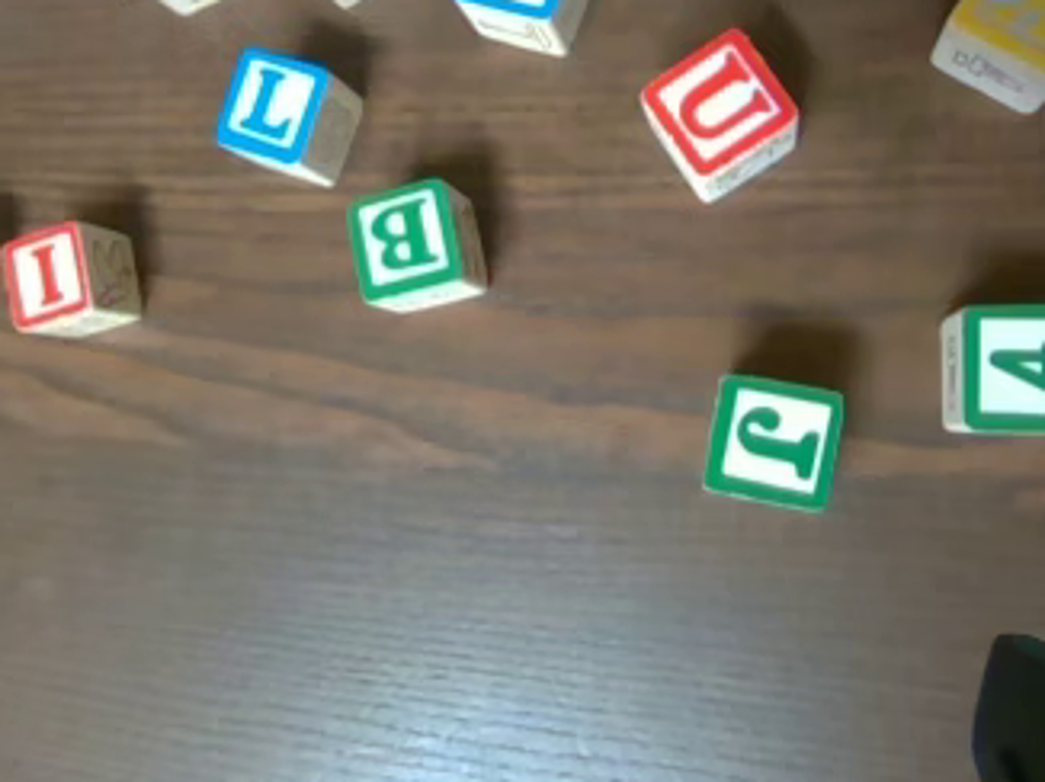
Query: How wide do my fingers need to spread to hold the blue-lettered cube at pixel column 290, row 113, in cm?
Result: 4 cm
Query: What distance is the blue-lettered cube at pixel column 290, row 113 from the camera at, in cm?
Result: 31 cm
